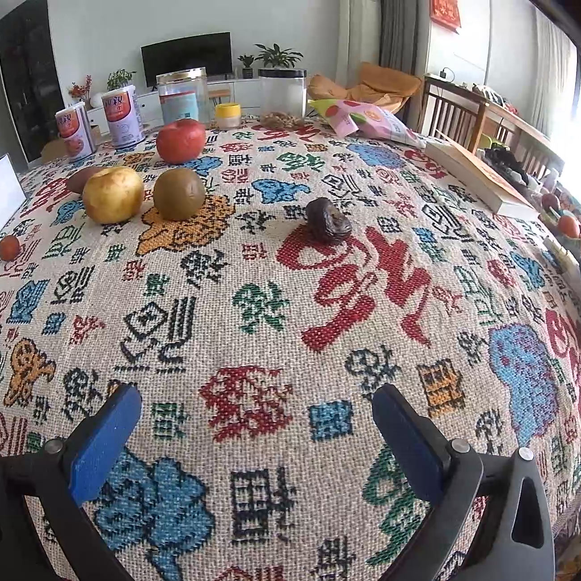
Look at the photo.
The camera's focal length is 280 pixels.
Prompt: Of the snack bag and the brown-green round fruit near (179,190), which sits deeper in the scene? Answer in a sentence.
Response: Between the snack bag and the brown-green round fruit near (179,190), the more distant from the lens is the snack bag.

Prompt: Give your best guess for how wide the dark wrinkled fruit near (328,225) is. Answer in a sentence.
Response: Side to side, the width of the dark wrinkled fruit near (328,225) is about 3.7 cm.

Prompt: Range to the dark wrinkled fruit near (328,225)? Answer in a sentence.
Response: The dark wrinkled fruit near (328,225) appears at a camera distance of 18.9 cm.

